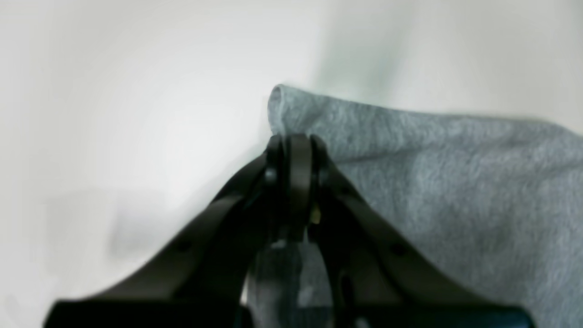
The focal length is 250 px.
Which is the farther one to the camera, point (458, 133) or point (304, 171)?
point (458, 133)

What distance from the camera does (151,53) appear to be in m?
0.11

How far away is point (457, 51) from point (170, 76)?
15.3 centimetres

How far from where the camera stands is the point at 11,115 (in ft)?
0.34

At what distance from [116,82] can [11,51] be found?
4.5 centimetres

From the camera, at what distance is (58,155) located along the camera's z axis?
4.24 inches

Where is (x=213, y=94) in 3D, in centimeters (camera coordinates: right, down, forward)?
(-4.0, -3.5, 12.0)

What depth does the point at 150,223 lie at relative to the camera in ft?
0.38

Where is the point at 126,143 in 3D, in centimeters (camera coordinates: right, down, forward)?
(-7.8, -1.1, 11.3)

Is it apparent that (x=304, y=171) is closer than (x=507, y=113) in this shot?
Yes

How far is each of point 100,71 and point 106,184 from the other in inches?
2.00

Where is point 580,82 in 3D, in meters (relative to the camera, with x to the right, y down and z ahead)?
(0.178, -0.053, 0.150)

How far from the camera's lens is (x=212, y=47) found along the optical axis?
0.392 ft

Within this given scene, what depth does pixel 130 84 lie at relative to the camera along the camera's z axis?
11.3cm

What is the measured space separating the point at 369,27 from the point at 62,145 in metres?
0.16

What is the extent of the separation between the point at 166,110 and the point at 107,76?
28 mm

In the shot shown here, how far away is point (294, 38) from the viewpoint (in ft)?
0.41

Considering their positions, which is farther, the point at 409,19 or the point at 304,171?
the point at 409,19

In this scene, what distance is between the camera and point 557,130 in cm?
15.0

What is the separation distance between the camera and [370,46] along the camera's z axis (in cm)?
13.1

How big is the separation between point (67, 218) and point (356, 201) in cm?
12.6
